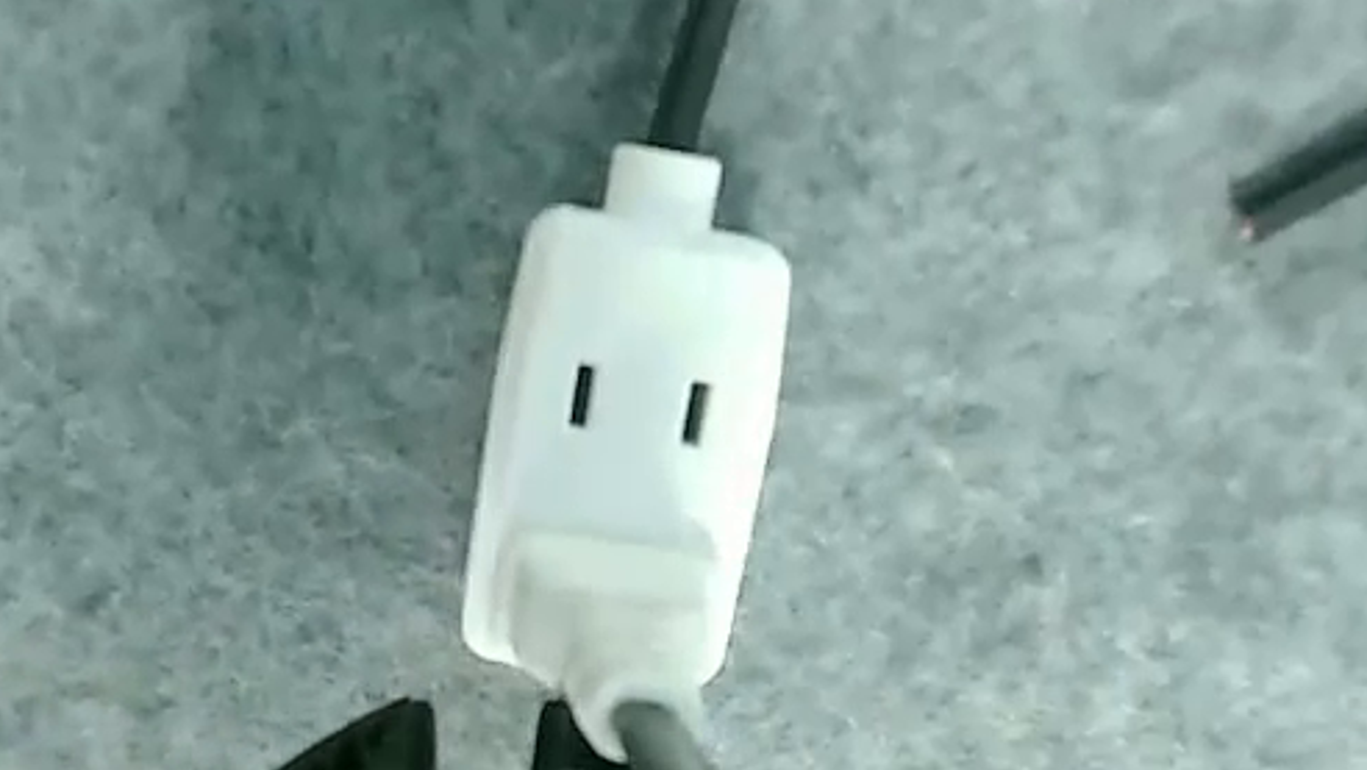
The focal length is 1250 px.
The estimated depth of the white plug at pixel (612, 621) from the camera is 11.5 centimeters.
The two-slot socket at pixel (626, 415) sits 12.8 centimeters from the camera.
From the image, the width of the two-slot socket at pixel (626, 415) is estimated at 2.9 centimeters.
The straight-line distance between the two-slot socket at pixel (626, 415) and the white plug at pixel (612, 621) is 2.4 centimeters.
